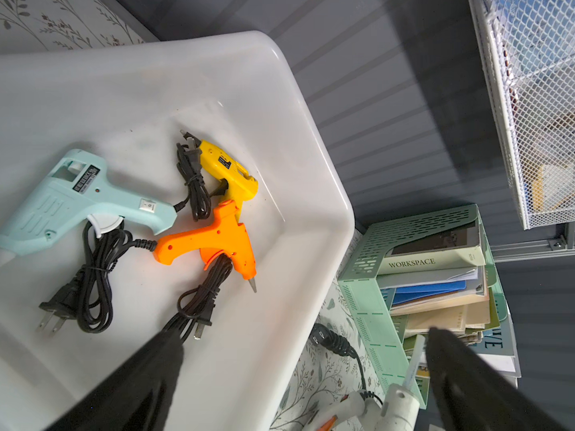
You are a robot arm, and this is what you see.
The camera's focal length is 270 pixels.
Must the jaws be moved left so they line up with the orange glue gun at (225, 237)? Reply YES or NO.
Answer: YES
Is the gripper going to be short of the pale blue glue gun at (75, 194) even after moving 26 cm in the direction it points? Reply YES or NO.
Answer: NO
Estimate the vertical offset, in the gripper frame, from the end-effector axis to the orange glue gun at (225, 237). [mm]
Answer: For the arm to point straight at the orange glue gun at (225, 237), its up/down shift in the end effector's frame is 111 mm down.
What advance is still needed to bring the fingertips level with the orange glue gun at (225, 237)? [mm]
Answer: Approximately 213 mm.
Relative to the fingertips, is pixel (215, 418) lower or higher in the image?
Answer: Pixel (215, 418) is lower in the image.
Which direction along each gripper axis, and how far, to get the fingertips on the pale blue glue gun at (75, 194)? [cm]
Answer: Move the gripper 20.2 cm to the left, 2.3 cm down and 15.2 cm forward.
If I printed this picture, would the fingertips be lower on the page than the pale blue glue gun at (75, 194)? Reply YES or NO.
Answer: YES.
